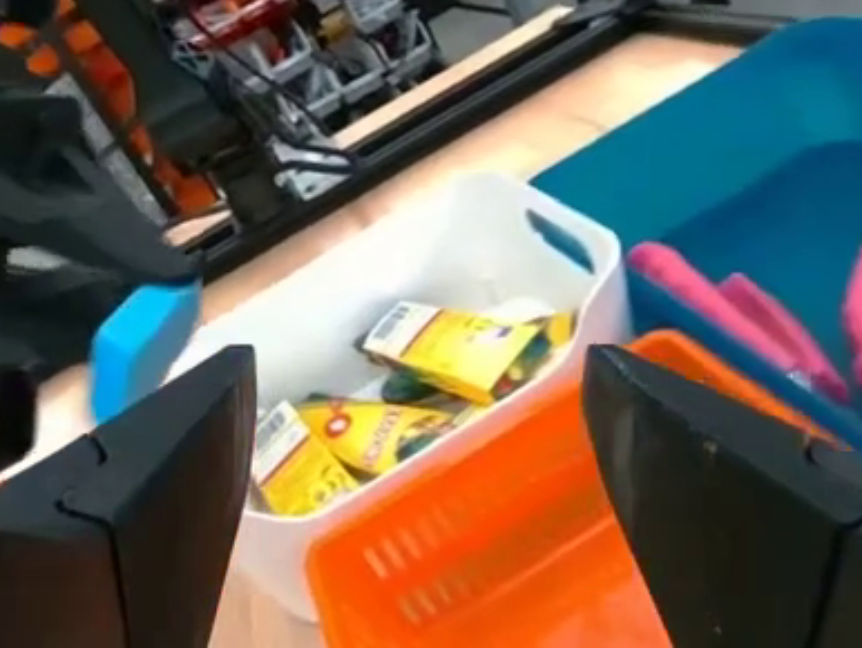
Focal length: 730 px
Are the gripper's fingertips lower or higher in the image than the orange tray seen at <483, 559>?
Higher
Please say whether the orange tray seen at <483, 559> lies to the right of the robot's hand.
Yep
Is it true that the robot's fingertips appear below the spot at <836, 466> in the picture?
Nope
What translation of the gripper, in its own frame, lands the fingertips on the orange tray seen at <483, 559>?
Right by 3.8 cm; down by 13.8 cm; forward by 10.7 cm
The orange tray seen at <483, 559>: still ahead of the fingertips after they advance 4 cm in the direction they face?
Yep
